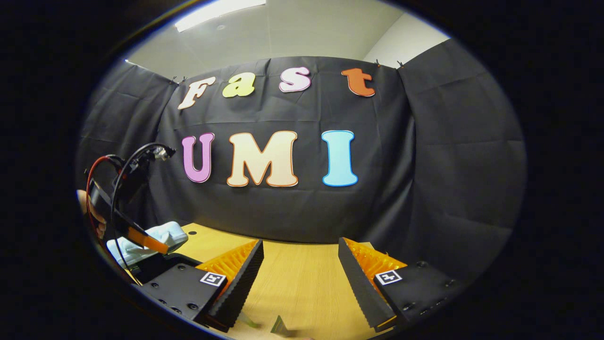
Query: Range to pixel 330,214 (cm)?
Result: Around 71.8 cm.
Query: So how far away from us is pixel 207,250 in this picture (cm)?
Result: Around 52.8 cm.
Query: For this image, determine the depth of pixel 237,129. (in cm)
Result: Around 72.6 cm.
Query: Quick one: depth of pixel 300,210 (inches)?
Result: Around 28.7 in.
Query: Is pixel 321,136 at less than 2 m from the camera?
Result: Yes.
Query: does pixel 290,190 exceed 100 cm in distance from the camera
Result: No.
